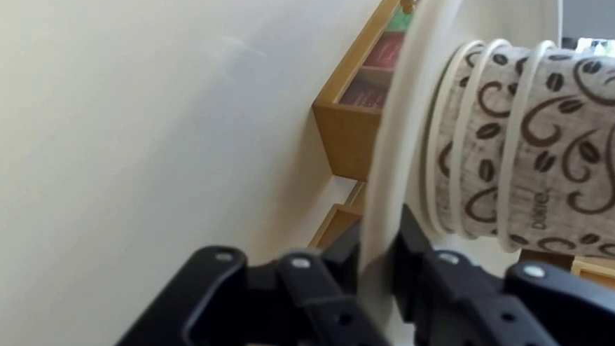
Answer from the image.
| farther of the surface at (x=124, y=18) and the surface at (x=252, y=57) | the surface at (x=252, y=57) |
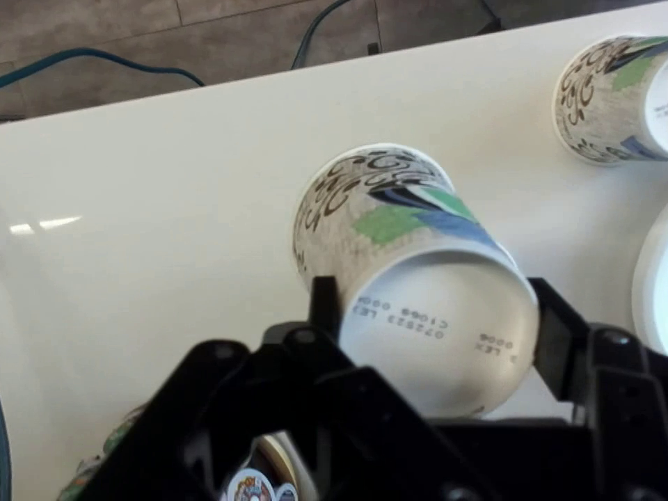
| farther of the surface at (x=53, y=347) and the surface at (x=335, y=90) | the surface at (x=53, y=347) |
